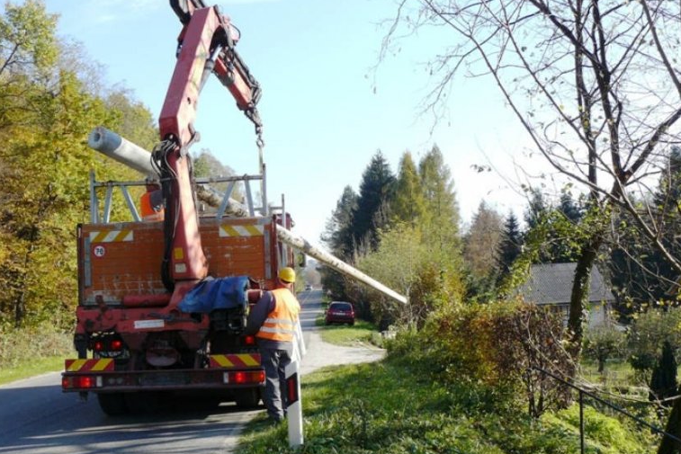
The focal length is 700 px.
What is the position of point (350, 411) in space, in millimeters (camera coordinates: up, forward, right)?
(-2159, 8243, 116)

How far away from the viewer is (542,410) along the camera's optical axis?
9.01 metres

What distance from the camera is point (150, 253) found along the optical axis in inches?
364

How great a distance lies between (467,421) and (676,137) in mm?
4185

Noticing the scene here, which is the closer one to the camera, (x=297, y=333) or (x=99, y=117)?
(x=297, y=333)

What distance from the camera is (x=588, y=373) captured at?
45.8 ft

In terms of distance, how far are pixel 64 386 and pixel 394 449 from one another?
4516mm

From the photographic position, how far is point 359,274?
1820 centimetres

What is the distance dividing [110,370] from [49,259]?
17.6 metres

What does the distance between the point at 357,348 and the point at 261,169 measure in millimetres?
17361

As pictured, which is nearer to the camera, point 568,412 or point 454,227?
point 568,412

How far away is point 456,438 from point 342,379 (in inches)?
226

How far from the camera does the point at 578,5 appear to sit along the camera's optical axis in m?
4.88

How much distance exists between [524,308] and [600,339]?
423 inches

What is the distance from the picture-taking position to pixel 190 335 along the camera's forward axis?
28.5 ft

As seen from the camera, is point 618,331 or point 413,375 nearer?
point 413,375

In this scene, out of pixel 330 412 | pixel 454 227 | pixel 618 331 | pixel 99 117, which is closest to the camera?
pixel 330 412

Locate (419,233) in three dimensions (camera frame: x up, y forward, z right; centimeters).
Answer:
(-33, 3649, 411)

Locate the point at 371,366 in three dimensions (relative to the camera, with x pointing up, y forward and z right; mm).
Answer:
(-3030, 15291, 664)

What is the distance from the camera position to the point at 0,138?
2560 cm

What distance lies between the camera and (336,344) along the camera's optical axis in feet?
90.9

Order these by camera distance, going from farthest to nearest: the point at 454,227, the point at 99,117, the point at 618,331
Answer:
the point at 454,227 → the point at 99,117 → the point at 618,331

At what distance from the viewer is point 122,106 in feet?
137
